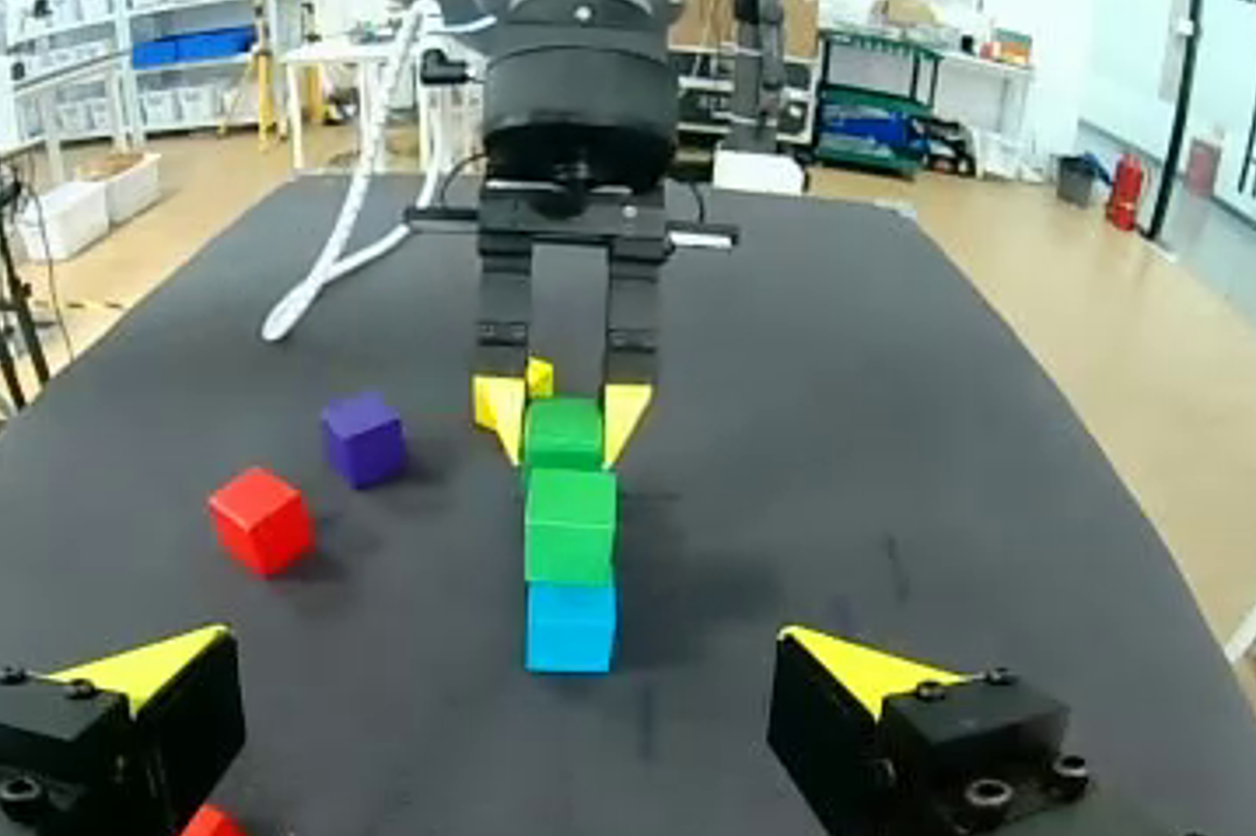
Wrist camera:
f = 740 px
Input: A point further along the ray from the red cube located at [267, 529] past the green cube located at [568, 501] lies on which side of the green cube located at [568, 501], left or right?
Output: right
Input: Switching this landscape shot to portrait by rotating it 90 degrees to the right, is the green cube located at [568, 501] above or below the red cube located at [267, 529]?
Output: below
